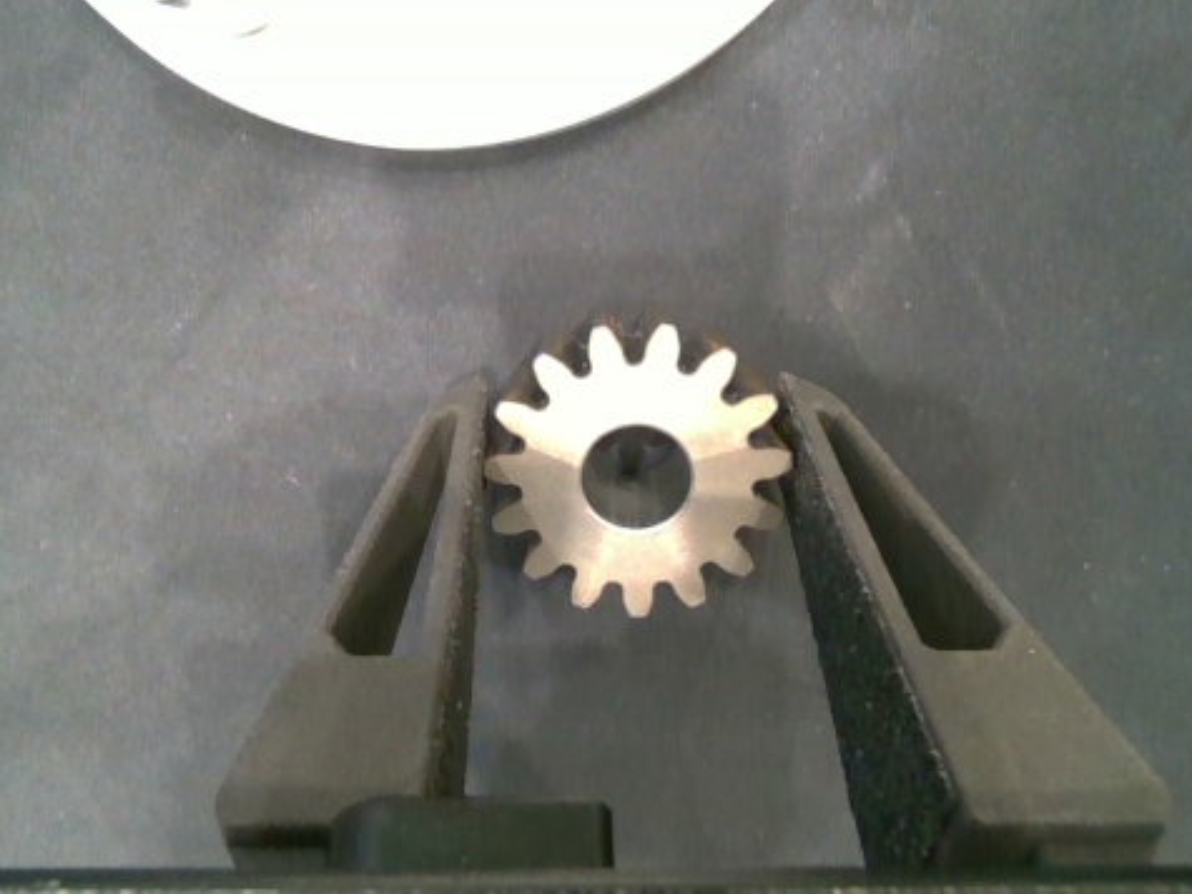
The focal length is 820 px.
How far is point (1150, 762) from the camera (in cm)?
14.3
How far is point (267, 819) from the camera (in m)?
0.063
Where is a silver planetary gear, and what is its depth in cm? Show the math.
Position in the image: (638, 415)
Edges: (617, 582), (662, 325)
Span in the image = √((662 - 617)² + (582 - 325)²) = 261 px
True span ≈ 3.8 cm
Depth = focal length × true span / span in the image = 820 × 3.8 / 261 = 11.9 cm
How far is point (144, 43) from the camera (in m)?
0.115
